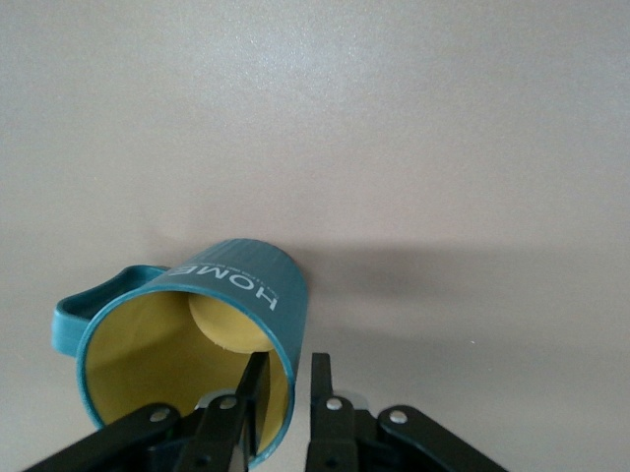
What is the Euclidean distance between the handle near (94, 300) and the surface at (499, 408)?
[1] 23.8 centimeters [2] 35.9 centimeters [3] 15.8 centimeters [4] 54.0 centimeters
1

Where along the depth axis is the handle near (94, 300), counting from the camera?
[1] 9.7 centimeters [2] 17.7 centimeters
2

What's the camera's distance to the cup near (197, 334)?
[1] 37.5 centimeters [2] 21.6 centimeters
2

What's the camera's distance to the surface at (115, 53)?
[1] 10.5 centimeters [2] 20.9 centimeters [3] 5.3 centimeters [4] 41.4 centimeters
2

Quick one: depth of the surface at (251, 290)?
[1] 5.3 centimeters [2] 14.7 centimeters [3] 8.8 centimeters
2

From where the camera stands, is the surface at (75, 344) or the surface at (428, 144) closer?
[1] the surface at (428, 144) [2] the surface at (75, 344)
2

Camera-to-surface at (606, 324) range?
[1] 10.1 centimeters [2] 22.0 centimeters [3] 32.4 centimeters [4] 14.9 centimeters
2

Could you work out the distance between the cup near (197, 334) and the surface at (75, 344)?
[1] 14.2 centimeters [2] 29.5 centimeters [3] 61.1 centimeters [4] 6.9 centimeters
4

